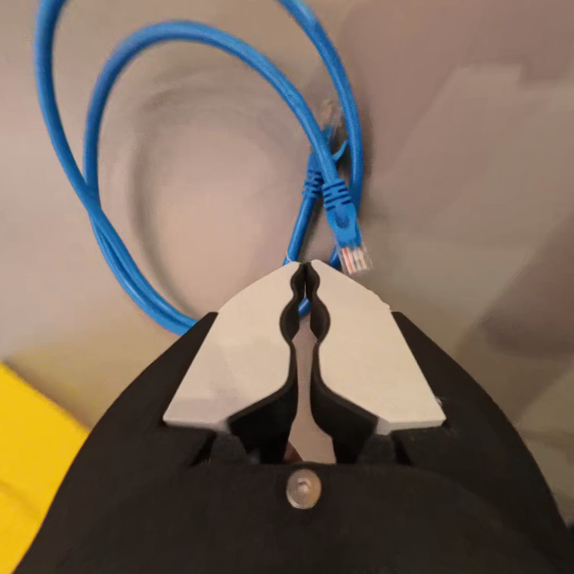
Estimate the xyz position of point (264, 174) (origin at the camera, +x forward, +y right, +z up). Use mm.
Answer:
(146, -11, 56)

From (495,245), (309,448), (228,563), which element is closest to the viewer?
(228,563)

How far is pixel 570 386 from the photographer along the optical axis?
0.121 metres

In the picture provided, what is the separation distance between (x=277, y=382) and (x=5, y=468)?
20.0 centimetres

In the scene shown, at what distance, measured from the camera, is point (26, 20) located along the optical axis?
17.0cm

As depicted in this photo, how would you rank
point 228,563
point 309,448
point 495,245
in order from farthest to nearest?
point 309,448
point 495,245
point 228,563

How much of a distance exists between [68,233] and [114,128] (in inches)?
2.83

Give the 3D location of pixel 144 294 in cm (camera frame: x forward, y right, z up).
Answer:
(16.4, -7.7, -0.4)

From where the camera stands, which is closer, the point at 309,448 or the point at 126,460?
the point at 126,460

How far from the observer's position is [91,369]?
207 mm

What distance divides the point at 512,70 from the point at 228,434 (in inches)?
6.26

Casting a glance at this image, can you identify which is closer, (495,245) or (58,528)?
(58,528)

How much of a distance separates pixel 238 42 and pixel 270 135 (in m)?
0.036

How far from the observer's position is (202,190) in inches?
6.22

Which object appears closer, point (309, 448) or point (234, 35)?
point (234, 35)

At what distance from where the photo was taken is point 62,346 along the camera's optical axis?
0.211m

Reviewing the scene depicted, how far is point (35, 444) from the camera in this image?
0.191m

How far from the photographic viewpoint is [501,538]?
41mm

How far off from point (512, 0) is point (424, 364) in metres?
0.140

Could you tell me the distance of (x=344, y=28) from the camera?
122 mm

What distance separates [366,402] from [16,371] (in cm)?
27.5

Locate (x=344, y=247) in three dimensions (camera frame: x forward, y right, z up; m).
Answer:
(0.117, 0.024, 0.016)

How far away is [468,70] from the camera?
0.111 metres
